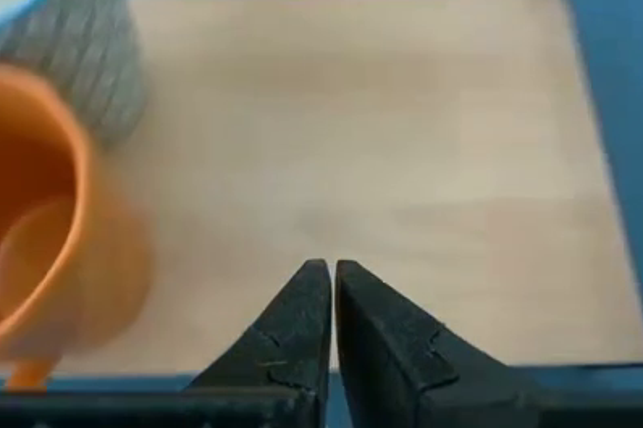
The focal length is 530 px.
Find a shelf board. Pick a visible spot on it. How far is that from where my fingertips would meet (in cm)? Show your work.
Where the fingertips would meet: at (332, 282), depth ~ 11.0 cm
Shelf board: at (411, 138), depth ~ 24.4 cm
Ahead = object depth - fingertip depth = 24.4 - 11.0 = 13.4 cm
Right of the fingertips ~ 4.9 cm
Down from the fingertips ~ -4.4 cm
Straight-line distance = sqrt(ahead**2 + right**2 + down**2) = sqrt(13.4**2 + 4.9**2 + (-4.4)**2) = 14.9 cm
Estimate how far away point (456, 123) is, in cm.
24.6
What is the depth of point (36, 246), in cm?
22.1
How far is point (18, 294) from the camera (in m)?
0.22
